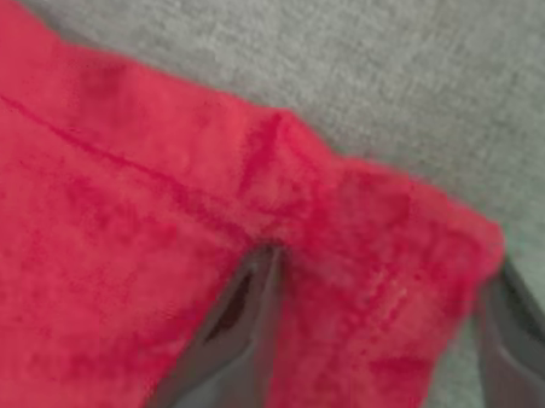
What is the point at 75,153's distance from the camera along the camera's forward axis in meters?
0.098

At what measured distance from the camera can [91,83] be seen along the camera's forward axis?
0.095m

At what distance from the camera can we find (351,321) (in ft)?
0.315

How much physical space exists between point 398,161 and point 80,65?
5.0 cm

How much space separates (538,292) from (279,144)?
4.8 centimetres

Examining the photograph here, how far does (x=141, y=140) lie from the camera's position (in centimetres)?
9.6

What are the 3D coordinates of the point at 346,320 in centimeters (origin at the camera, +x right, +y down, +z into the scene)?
(1.2, 1.9, 9.6)

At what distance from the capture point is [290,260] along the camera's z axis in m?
0.098

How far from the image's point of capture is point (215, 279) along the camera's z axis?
0.099 meters

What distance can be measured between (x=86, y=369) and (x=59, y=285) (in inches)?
0.58

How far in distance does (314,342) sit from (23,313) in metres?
0.047

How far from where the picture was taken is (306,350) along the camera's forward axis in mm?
99

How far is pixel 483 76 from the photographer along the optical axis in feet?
0.290

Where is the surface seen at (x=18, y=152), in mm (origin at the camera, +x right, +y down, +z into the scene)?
(-38, -8, 98)

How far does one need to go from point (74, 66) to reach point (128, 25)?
1.0 cm

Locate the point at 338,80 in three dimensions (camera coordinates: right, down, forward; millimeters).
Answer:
(10, -19, 90)

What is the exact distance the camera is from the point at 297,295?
0.098 meters

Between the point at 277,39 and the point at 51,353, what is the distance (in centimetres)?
6.2
